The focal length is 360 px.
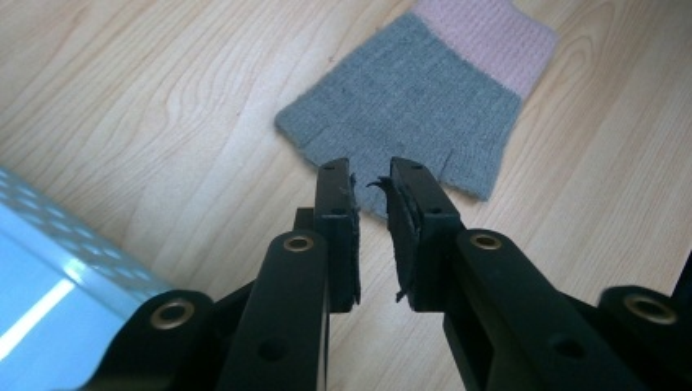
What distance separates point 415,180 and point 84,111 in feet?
0.58

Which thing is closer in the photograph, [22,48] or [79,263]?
[79,263]

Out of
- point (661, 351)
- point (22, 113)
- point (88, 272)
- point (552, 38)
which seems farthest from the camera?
point (552, 38)

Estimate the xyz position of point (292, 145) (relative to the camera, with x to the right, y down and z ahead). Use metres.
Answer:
(-0.028, -0.027, 0.189)

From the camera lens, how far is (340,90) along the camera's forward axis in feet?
0.65

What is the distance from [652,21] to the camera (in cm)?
24.4

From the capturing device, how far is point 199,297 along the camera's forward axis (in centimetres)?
6.6

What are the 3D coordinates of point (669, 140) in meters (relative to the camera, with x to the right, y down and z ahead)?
(0.204, -0.035, 0.222)

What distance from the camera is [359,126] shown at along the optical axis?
195 millimetres

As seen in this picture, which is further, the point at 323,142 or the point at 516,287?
the point at 323,142

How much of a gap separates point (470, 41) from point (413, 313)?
0.17 metres

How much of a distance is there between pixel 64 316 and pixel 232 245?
7.8 centimetres

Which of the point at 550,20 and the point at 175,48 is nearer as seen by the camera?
the point at 175,48

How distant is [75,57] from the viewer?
186mm

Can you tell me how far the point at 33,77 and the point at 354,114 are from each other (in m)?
0.17

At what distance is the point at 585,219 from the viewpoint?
20.1 cm

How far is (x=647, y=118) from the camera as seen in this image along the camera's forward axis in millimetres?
224

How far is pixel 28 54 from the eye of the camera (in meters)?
0.18

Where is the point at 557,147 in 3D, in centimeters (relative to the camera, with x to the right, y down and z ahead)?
(12.6, -2.9, 21.0)

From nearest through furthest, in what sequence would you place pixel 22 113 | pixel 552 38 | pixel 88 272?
pixel 88 272 → pixel 22 113 → pixel 552 38

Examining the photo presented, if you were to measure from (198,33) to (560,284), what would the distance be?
243 mm

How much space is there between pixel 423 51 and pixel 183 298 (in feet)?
0.65

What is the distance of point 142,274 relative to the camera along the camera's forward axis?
0.485 ft
